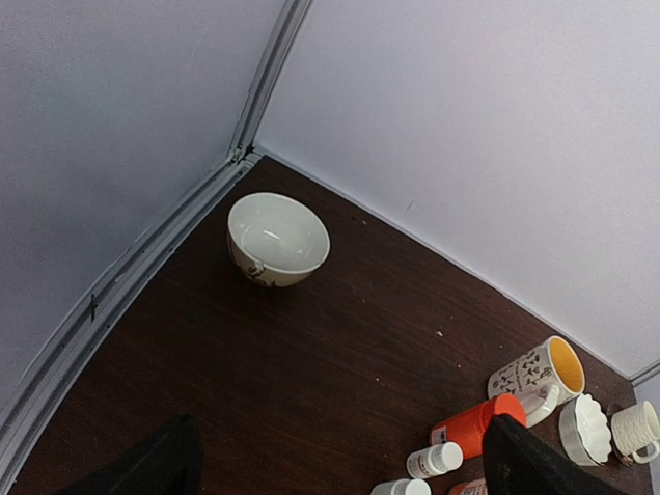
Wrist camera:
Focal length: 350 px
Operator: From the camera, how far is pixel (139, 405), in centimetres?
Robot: 25.6 cm
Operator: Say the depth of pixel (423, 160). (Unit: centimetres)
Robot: 54.7 cm
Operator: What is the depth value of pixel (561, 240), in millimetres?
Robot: 554 mm
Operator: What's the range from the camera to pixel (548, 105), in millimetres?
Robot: 434 mm
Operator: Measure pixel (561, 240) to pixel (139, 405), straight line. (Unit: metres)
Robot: 0.689 m
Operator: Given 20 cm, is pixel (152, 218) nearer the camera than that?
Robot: Nope
